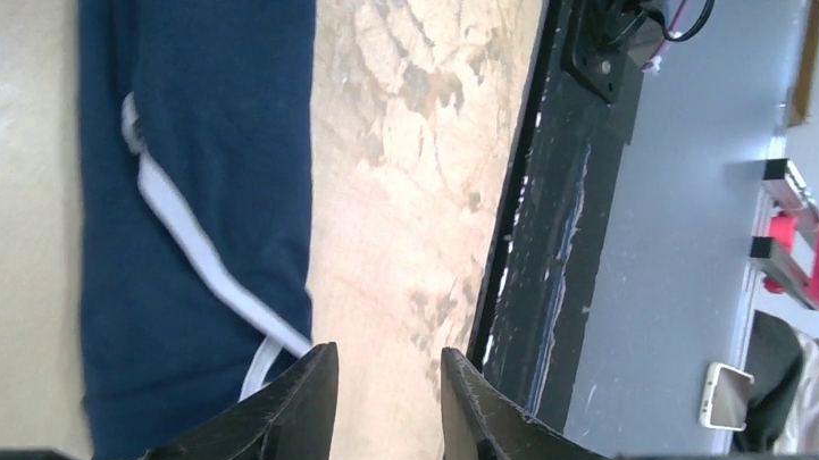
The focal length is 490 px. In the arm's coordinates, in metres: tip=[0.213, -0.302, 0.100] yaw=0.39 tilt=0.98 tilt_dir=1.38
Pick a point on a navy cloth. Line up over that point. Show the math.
Navy cloth: pixel (210, 59)
Where the gripper would land: (283, 322)
Offset right in the image ≈ -0.030 m
Offset up in the image ≈ 0.098 m
Image right, in the arm's axes = (cos(yaw), sin(yaw)) = (cos(0.39), sin(0.39)) = (0.925, 0.380)
Image up, in the arm's axes = (-sin(yaw), cos(yaw)) = (-0.380, 0.925)
Move = offset right * image right + offset up * image up = -0.030 * (0.925, 0.380) + 0.098 * (-0.380, 0.925) = (-0.065, 0.079) m
New position = tip + move = (0.213, -0.302) + (-0.065, 0.079) = (0.148, -0.223) m
Distance to move = sqrt((-0.065)^2 + 0.079^2) = 0.102 m
Already lined up (within 0.02 m)? 0.102 >= 0.02, so no
